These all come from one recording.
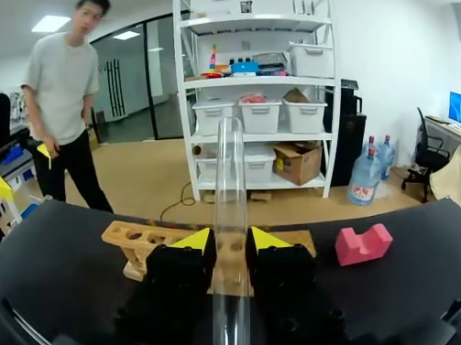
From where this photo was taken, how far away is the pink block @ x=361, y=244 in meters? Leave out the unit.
0.22

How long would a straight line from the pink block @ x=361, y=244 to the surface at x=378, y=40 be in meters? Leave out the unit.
2.19

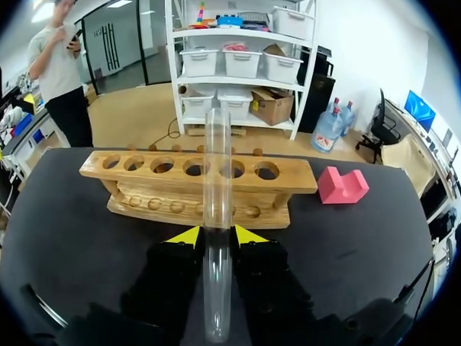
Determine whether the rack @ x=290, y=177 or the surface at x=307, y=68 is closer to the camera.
rack @ x=290, y=177

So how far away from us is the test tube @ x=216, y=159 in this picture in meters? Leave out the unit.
0.11

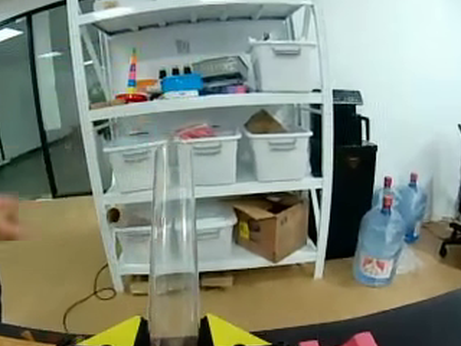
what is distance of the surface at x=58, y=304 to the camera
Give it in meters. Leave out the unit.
1.41

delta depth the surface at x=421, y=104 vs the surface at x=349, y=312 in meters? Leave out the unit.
0.58

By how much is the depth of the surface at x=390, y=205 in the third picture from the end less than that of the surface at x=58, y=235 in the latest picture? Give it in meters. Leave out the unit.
0.95

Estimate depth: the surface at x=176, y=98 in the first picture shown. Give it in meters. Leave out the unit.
3.05

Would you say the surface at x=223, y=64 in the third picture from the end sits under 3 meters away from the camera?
yes

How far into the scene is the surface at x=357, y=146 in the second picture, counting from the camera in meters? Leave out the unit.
1.58

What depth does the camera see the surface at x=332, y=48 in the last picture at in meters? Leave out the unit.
1.78

